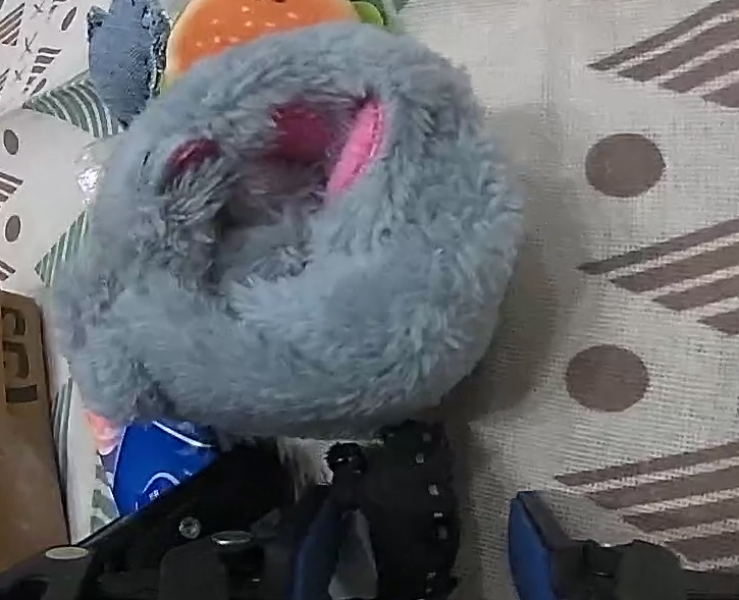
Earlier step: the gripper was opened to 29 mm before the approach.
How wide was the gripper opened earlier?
29 mm
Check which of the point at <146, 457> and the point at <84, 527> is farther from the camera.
The point at <84, 527>.
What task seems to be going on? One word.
Grasping
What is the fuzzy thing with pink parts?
It is a grey-blue plush item with a hollow in its middle.
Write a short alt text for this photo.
A robot gripper reaches toward a fluffy item among other objects on a patterned cloth.
